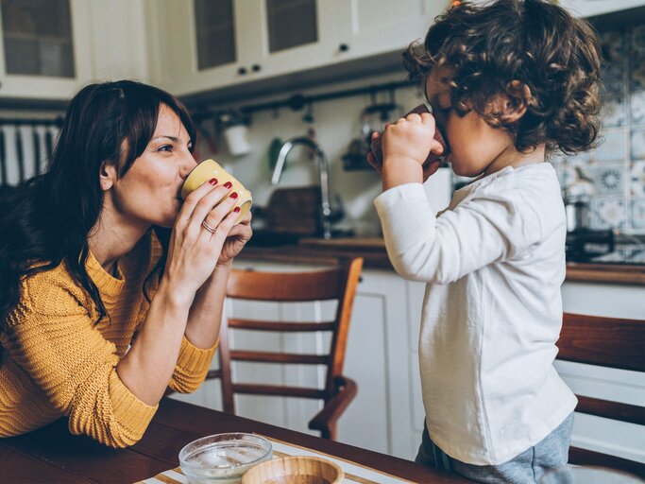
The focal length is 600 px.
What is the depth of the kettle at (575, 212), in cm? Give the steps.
Opposite edges: (576, 197), (576, 231)
True size ≈ 10.2 cm
Size in the image = 231 - 197 = 34 px
Depth = focal length × true size / size in the image = 600 × 10.2 / 34 = 180.0 cm
